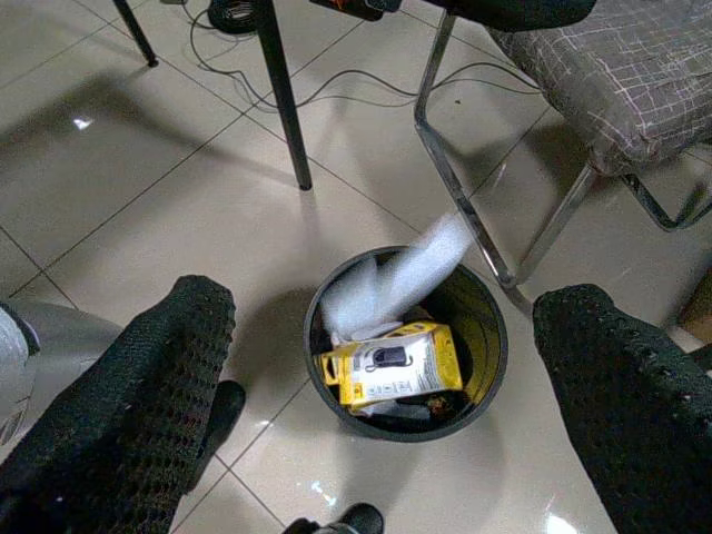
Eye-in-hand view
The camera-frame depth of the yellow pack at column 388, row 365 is 0.599 meters.
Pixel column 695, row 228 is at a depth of 0.848 meters.
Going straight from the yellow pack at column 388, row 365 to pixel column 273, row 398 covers 0.248 meters.
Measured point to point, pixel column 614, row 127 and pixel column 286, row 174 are 0.628 meters apart.
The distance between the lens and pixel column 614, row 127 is 0.473 meters.
